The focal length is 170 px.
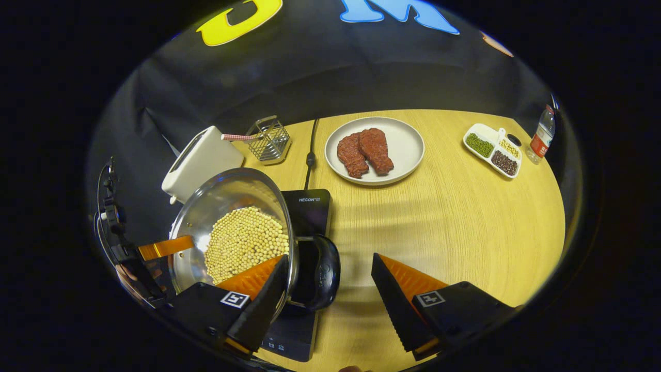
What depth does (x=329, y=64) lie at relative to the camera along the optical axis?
0.32m

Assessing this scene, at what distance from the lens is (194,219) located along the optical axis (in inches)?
8.35

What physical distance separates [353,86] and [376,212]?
0.39 m

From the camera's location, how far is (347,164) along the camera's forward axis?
312mm

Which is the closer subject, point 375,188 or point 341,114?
point 375,188

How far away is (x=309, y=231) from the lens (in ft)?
0.68

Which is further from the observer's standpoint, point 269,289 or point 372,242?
point 372,242

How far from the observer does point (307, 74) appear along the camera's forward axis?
347 mm

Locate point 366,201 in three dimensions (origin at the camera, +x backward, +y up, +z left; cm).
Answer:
(-28.0, -2.2, -5.9)

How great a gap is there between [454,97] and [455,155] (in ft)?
0.89

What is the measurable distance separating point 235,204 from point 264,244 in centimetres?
9.7

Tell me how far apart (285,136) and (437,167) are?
0.37m

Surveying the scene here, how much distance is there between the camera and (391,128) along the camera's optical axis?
1.163 ft

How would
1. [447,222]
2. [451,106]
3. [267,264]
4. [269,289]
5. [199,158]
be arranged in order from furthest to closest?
[451,106] > [199,158] > [447,222] > [267,264] > [269,289]

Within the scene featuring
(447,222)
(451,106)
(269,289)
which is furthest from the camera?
(451,106)

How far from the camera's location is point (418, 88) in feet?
1.12

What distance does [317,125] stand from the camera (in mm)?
459

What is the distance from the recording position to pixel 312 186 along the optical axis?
0.33 meters

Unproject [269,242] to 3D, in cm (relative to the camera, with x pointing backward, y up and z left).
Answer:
(-19.7, -7.7, 8.2)

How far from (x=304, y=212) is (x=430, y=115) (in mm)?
447

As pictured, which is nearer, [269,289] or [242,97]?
[269,289]

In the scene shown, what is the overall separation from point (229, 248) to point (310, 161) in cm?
23.7

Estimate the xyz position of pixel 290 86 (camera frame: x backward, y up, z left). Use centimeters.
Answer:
(-38.3, 33.9, 11.9)
